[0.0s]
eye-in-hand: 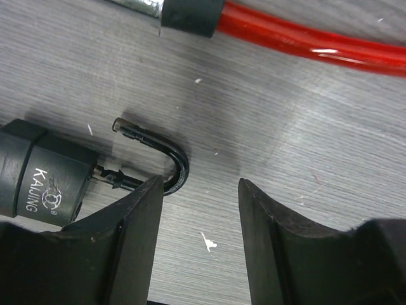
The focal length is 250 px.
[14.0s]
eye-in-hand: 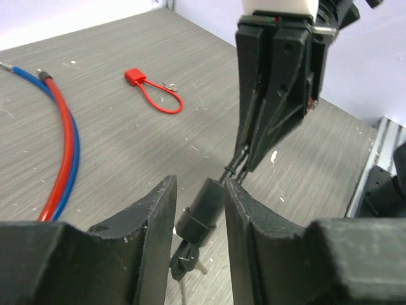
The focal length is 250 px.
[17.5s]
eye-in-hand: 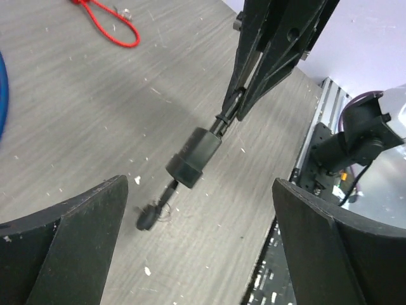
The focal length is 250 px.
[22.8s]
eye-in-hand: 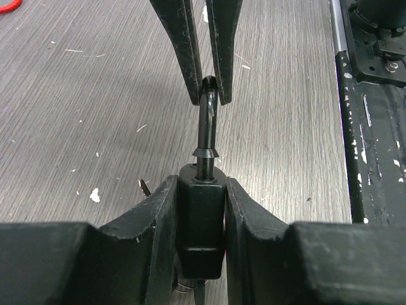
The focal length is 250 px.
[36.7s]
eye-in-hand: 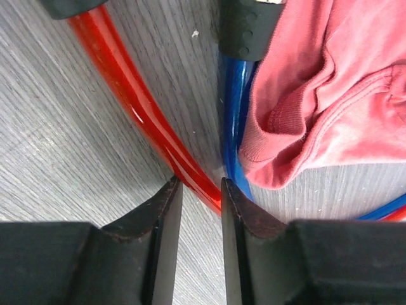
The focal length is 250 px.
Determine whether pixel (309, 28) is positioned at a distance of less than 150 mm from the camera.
Yes
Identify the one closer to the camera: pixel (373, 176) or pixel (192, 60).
Pixel (192, 60)
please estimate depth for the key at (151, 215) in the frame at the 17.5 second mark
229 mm
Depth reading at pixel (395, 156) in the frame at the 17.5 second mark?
640 mm
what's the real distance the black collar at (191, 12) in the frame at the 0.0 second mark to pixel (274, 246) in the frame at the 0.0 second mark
86 mm
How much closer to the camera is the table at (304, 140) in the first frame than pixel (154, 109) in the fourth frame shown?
72 mm
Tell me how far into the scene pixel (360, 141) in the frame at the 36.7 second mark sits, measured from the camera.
175 mm
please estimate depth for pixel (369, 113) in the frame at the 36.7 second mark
167 mm
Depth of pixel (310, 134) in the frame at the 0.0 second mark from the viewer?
144 mm
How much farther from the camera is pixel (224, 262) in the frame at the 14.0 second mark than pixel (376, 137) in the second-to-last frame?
102 mm
